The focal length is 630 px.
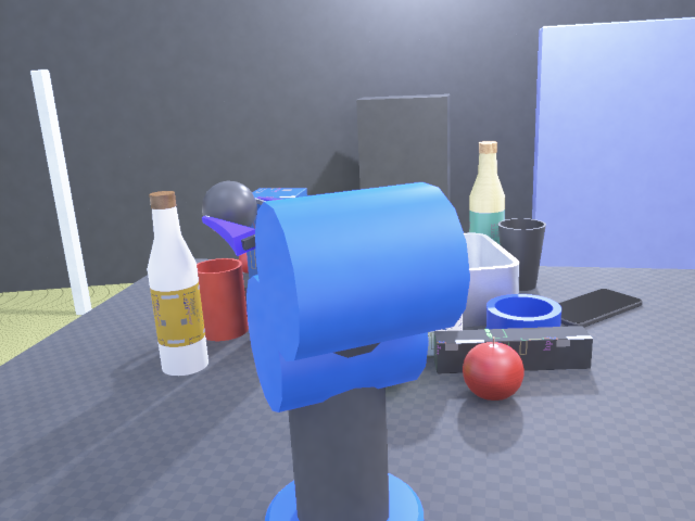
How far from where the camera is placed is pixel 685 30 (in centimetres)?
247.8

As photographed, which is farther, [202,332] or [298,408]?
[202,332]

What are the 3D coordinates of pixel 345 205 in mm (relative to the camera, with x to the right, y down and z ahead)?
(-1, -31, 358)

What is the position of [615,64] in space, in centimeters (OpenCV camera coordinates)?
(108.5, -79.5, 256.8)

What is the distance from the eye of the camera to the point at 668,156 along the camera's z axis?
262.6cm

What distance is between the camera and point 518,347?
2.519 ft

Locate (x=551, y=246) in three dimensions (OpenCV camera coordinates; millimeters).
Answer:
(914, -61, 2843)

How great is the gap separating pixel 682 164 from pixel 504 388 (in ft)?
7.711

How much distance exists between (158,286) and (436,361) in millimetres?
356

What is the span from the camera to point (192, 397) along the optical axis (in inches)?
29.68

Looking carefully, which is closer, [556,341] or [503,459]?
[503,459]

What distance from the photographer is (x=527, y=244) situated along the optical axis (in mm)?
1010

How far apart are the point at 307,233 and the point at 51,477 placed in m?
0.447

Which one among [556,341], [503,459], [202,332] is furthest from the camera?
[202,332]

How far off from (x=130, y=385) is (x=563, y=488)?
51.7 cm

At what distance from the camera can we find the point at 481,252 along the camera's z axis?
106.9cm

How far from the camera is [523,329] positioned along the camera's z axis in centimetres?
79.6

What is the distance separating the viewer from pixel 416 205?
1.201 feet

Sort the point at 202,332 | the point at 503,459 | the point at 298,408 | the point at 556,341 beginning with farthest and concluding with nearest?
the point at 202,332 → the point at 556,341 → the point at 503,459 → the point at 298,408

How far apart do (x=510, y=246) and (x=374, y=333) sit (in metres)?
0.708

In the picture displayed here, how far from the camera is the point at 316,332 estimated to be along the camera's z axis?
1.118 feet

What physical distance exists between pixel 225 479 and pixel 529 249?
0.622m
